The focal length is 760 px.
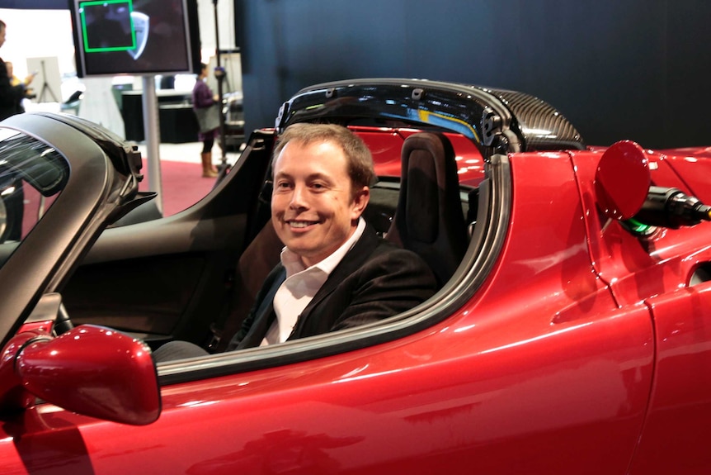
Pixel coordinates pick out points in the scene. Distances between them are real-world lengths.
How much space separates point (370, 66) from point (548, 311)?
5.75 metres

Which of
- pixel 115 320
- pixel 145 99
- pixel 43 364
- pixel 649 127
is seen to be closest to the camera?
pixel 43 364

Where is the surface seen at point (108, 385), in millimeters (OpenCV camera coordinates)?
(-285, 170, 871)

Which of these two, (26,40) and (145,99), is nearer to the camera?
(145,99)

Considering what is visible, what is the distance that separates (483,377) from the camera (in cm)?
120

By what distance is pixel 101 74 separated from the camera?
17.0 ft

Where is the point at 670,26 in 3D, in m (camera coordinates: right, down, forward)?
(1.75, -1.17, 4.20)

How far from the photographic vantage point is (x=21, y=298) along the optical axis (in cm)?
107

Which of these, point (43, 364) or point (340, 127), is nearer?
point (43, 364)

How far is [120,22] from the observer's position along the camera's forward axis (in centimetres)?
508

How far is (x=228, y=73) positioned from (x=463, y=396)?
10943mm

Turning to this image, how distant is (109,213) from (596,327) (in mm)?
832

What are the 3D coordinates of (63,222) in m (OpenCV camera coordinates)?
(-0.44, -0.02, 1.15)

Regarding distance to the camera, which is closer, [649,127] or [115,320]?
[115,320]

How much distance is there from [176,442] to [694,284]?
3.36 ft

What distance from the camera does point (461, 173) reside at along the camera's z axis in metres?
2.56

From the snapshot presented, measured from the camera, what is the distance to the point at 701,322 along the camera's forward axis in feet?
4.52

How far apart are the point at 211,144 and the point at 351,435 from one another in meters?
8.56

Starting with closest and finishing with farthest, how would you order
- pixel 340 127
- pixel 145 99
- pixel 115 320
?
pixel 340 127
pixel 115 320
pixel 145 99

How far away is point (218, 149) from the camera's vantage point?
41.4 feet

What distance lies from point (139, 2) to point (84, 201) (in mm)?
4194

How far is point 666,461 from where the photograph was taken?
1.37 metres

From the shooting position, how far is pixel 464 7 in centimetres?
551
